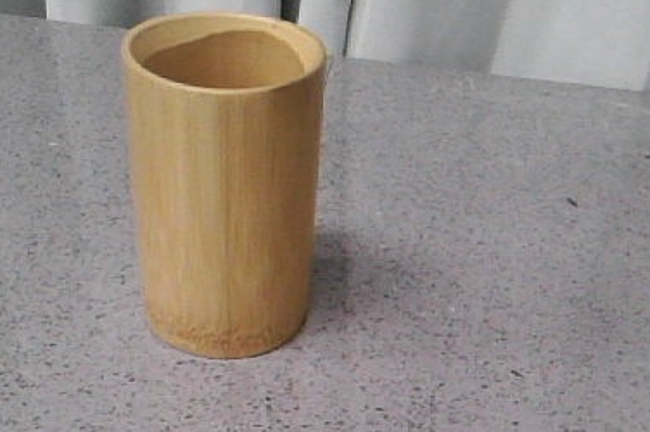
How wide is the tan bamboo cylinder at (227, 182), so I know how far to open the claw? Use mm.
76 millimeters wide.
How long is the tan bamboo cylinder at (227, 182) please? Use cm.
Roughly 15.1 centimeters at its longest.
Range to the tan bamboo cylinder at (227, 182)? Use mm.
About 329 millimeters.
